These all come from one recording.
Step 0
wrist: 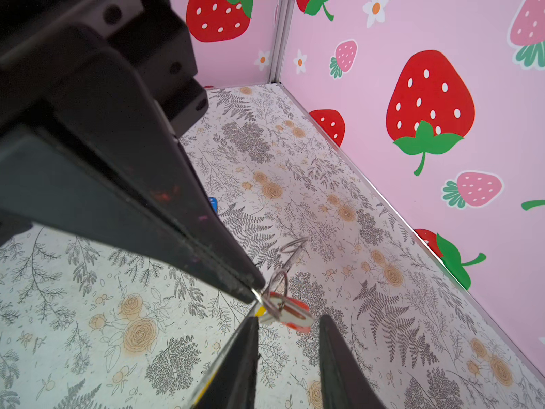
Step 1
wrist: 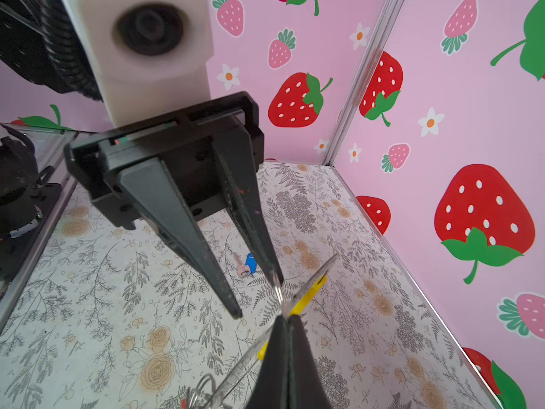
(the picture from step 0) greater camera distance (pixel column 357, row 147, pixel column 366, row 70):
pixel column 357, row 147
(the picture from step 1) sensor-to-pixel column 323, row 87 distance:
71.5 centimeters
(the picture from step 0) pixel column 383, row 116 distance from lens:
51.6 centimeters
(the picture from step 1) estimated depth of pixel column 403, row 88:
58.8 centimeters
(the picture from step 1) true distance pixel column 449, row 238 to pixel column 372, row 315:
23.9 centimeters
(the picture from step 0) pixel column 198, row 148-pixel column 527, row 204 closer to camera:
pixel column 527, row 204
